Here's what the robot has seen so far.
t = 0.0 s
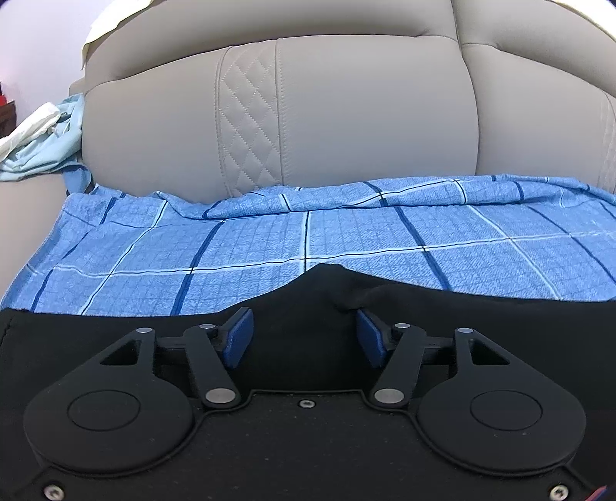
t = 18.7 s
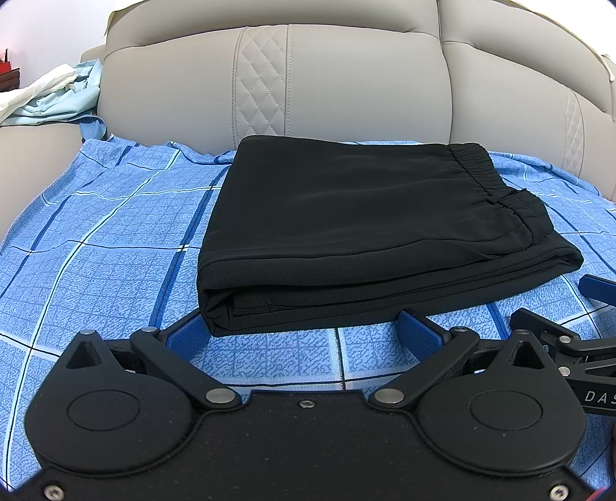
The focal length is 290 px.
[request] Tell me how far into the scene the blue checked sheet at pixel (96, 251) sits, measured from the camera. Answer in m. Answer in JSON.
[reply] {"answer_m": 0.197}
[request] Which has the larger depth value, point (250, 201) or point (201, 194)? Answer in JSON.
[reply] {"answer": "point (201, 194)"}
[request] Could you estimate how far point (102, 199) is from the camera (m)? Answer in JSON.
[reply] {"answer_m": 0.286}
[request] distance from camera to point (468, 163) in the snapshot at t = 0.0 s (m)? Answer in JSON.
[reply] {"answer_m": 0.369}
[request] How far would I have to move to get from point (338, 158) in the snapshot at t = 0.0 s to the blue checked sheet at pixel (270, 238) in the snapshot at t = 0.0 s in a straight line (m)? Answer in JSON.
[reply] {"answer_m": 0.144}
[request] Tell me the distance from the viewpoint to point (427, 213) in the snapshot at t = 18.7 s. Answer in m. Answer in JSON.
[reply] {"answer_m": 0.208}
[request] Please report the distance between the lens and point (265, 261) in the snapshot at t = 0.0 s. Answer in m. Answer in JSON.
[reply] {"answer_m": 0.258}
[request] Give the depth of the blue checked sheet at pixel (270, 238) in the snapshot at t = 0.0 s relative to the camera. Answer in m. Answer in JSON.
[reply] {"answer_m": 0.292}
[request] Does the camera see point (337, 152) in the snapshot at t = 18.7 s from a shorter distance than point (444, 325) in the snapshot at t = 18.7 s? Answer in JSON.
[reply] {"answer": false}
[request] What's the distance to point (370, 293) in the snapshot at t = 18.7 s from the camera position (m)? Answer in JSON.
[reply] {"answer_m": 0.148}
